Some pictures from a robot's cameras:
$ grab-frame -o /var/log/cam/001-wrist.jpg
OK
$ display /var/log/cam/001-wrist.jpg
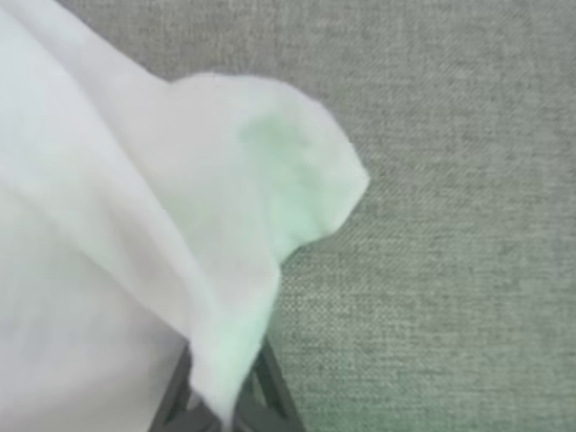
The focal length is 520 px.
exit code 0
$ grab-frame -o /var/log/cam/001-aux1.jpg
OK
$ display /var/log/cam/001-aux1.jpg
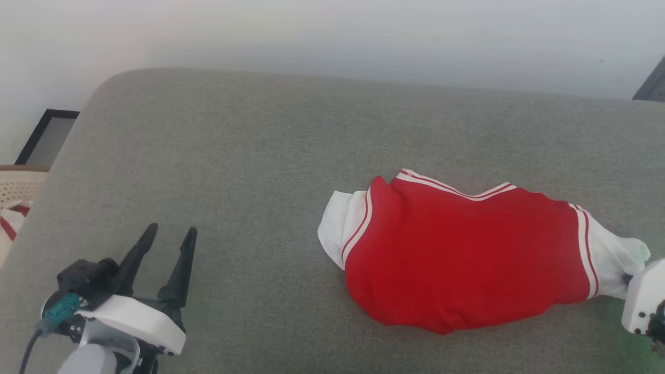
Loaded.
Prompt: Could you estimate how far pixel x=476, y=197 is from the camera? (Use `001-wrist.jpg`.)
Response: 11.3 centimeters

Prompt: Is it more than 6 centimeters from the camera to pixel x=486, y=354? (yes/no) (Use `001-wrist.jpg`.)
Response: yes

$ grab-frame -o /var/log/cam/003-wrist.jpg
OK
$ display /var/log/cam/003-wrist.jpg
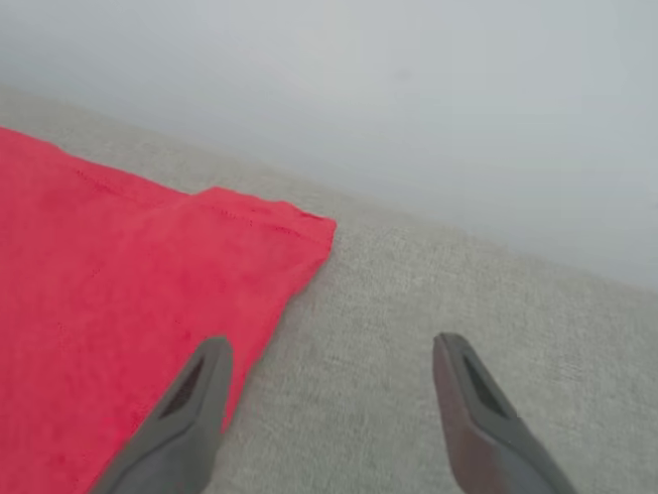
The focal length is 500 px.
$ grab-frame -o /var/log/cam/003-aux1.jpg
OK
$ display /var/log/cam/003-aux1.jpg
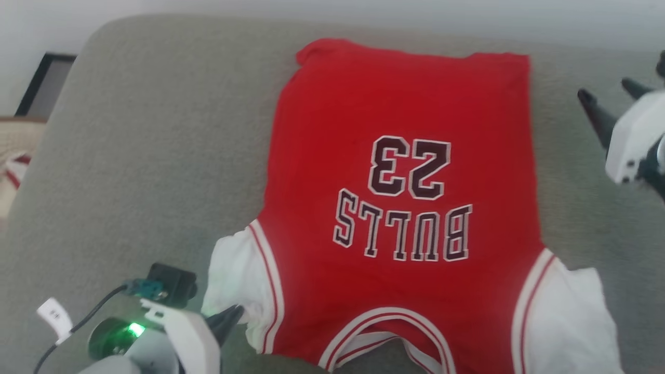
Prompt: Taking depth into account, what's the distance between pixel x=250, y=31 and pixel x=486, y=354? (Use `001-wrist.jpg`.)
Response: 8.2 centimeters

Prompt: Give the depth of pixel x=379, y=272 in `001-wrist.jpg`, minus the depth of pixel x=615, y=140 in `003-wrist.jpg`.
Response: -25.9 centimeters

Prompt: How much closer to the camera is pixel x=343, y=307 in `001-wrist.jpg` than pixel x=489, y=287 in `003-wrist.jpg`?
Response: 16.3 centimeters

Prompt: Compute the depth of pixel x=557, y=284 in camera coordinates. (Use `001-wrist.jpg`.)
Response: 11.1 centimeters

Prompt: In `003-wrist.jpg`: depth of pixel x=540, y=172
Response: 40.3 centimeters

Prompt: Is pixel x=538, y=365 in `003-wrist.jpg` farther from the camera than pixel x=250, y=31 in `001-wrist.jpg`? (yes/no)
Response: yes

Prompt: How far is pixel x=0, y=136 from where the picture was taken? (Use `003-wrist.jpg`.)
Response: 29.8 centimeters

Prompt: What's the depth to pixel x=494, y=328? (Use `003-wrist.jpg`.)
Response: 24.8 centimeters

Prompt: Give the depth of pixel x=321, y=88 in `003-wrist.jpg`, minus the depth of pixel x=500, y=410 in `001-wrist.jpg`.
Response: 30.0 centimeters

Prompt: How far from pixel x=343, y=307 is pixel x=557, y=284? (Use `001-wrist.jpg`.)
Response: 4.4 centimeters

